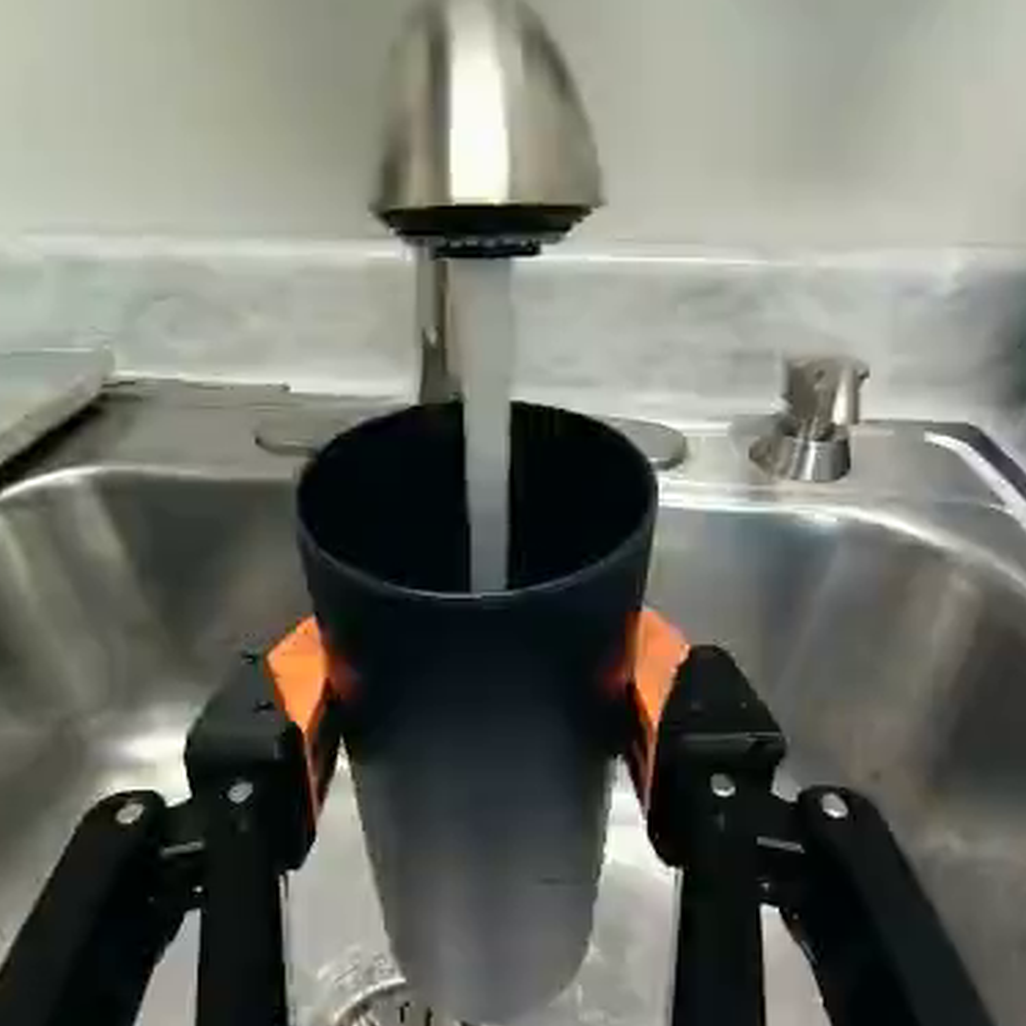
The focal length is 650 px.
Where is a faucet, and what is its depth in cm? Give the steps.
Pixel: (807, 445)
Edge pixels: (795, 477), (821, 357)
Size in the image = sqrt((821 - 795)**2 + (477 - 357)**2) = 123 px
Physical size ~ 6.5 cm
Depth = focal length * physical size / size in the image = 650 * 6.5 / 123 = 34.3 cm
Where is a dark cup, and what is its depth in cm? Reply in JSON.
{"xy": [484, 700], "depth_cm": 11.1}
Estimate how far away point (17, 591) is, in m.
0.369
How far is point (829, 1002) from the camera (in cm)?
10.9
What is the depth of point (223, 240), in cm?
45.3
